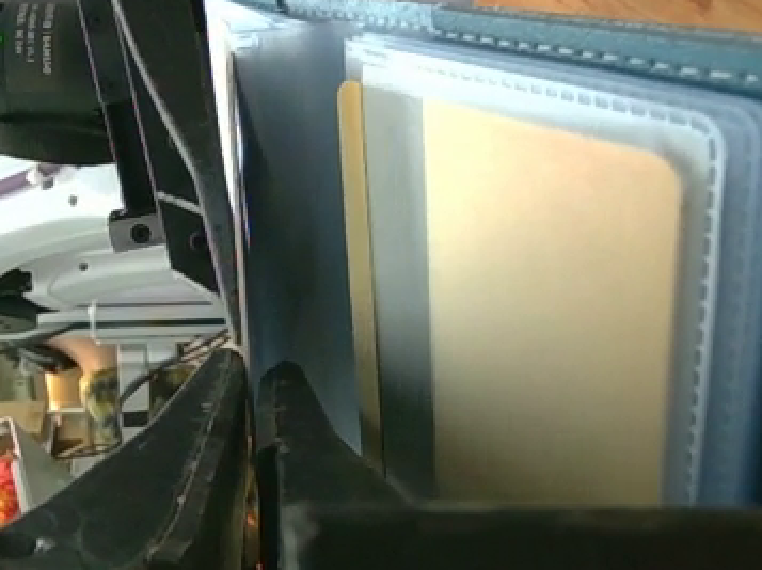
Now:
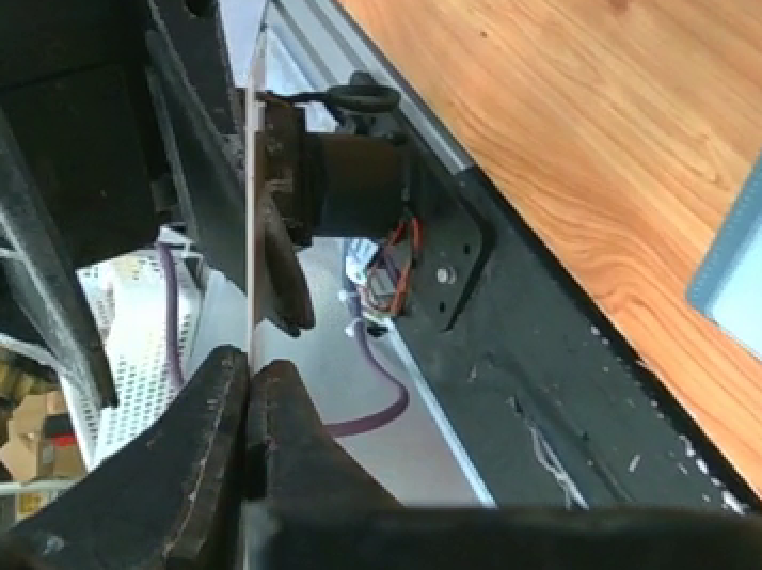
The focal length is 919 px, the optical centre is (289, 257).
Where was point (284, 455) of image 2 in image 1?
on the gripper
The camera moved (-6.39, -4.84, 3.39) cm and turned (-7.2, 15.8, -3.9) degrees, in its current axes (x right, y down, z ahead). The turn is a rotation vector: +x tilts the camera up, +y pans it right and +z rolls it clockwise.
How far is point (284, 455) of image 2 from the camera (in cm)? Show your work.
In image 1: it moves with the camera, so can't triangulate
Depth by eye ≈ 9.6 cm
